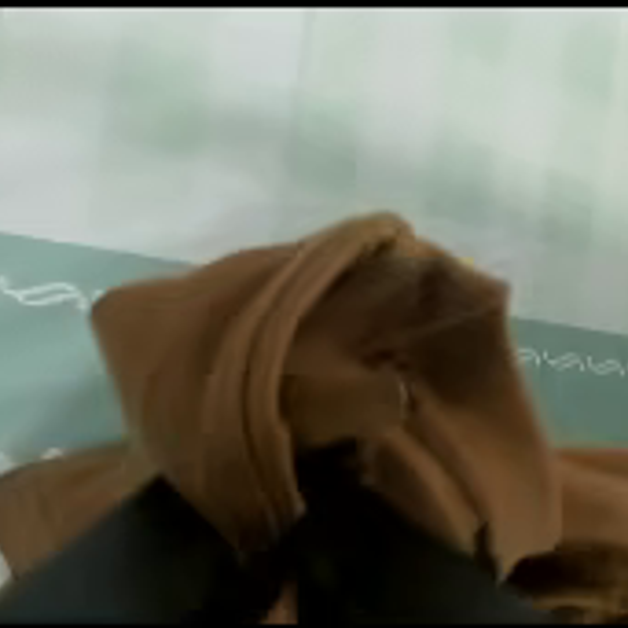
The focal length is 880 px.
farther from lens, pixel (383, 119) or pixel (560, 380) = pixel (560, 380)
Distance (pixel (178, 244), pixel (64, 497)) (centimetres) = 10.1
more distant of pixel (64, 497) / pixel (515, 137) = pixel (515, 137)
closest between pixel (527, 123) and pixel (299, 119) = pixel (299, 119)
estimated depth of pixel (178, 244) (centimetres) = 32.8
estimated 3D distance, pixel (527, 123) to pixel (383, 119) (centimetres) = 9.1
